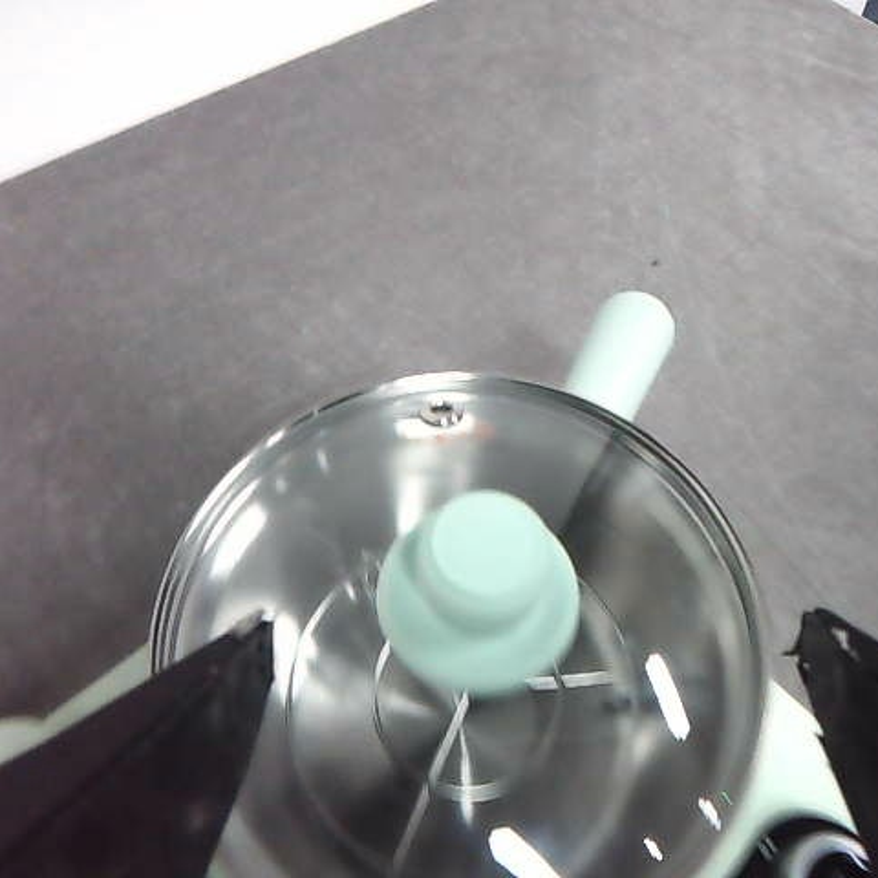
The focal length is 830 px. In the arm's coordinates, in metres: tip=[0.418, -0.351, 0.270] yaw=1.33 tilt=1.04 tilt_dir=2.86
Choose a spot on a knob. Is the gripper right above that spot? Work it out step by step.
Knob: at (478, 582)
Going straight down, the gripper lands at: (510, 846)
Gap right in the image ~ -0.010 m
Gap up in the image ~ 0.038 m
Image right, in the arm's axes = (cos(yaw), sin(yaw)) = (cos(1.33), sin(1.33)) = (0.238, 0.971)
Image up, in the arm's axes = (-sin(yaw), cos(yaw)) = (-0.971, 0.238)
Move = gap right * image right + gap up * image up = -0.010 * (0.238, 0.971) + 0.038 * (-0.971, 0.238) = (-0.039, -0.001) m
New position = tip + move = (0.418, -0.351) + (-0.039, -0.001) = (0.379, -0.352) m
Distance to move = sqrt((-0.039)**2 + (-0.001)**2) = 0.039 m
Lined up (within 0.02 m)? 0.039 >= 0.02, so no
